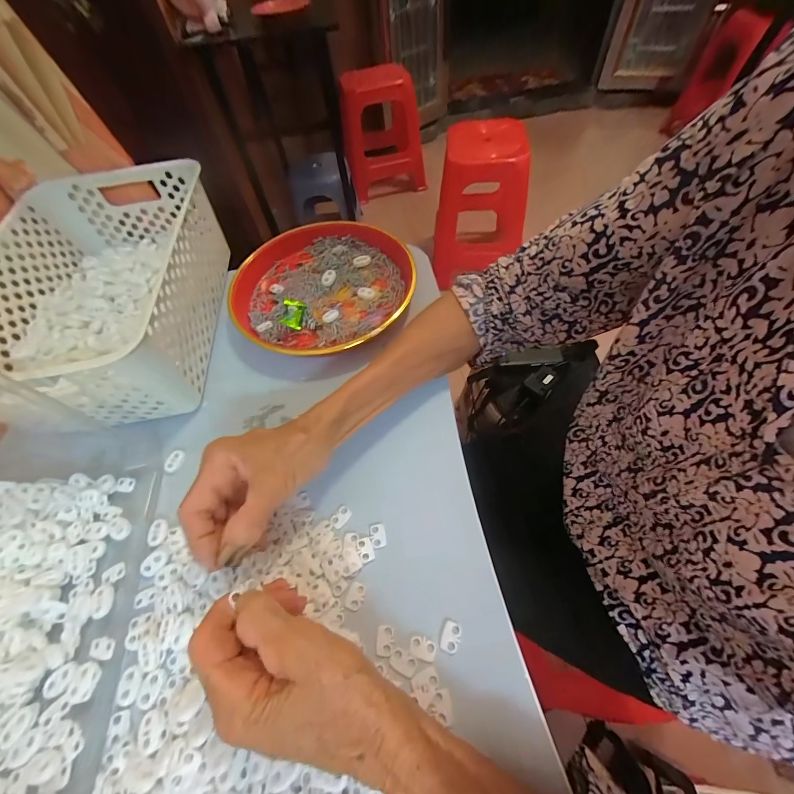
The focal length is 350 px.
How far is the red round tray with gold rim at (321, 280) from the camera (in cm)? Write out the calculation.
Endpoints: (229, 289), (415, 289)
Actual size: about 22.4 cm
Size in the image = 415 - 229 = 186 px
Distance from the camera = focal length * actual size / size in the image = 350 * 22.4 / 186 = 42.2 cm
